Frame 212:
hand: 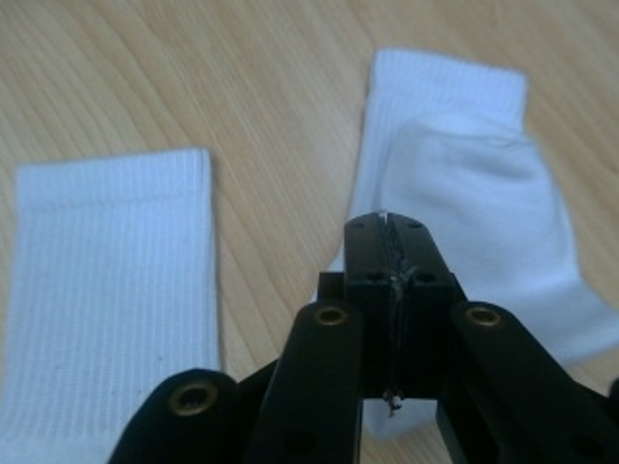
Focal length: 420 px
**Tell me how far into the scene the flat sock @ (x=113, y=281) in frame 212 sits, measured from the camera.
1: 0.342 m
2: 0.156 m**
2

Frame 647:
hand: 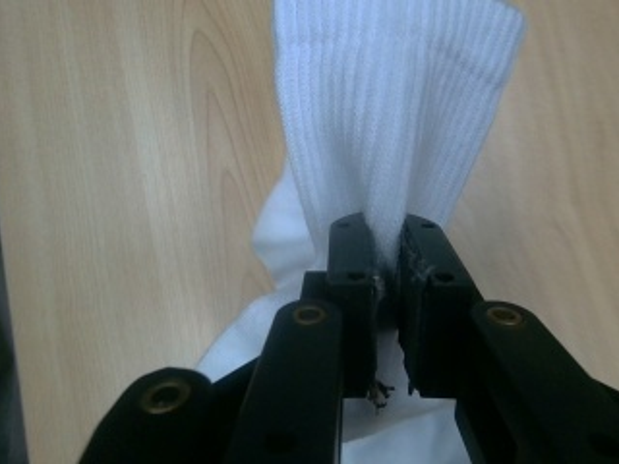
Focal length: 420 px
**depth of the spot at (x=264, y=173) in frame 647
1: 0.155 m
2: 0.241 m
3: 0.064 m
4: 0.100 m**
2

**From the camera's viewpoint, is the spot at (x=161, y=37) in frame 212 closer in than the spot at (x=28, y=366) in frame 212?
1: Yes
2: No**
2

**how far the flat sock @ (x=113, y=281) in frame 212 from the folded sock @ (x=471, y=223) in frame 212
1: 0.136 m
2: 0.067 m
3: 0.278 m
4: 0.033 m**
1

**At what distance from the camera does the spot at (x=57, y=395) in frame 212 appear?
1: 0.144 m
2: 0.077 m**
1

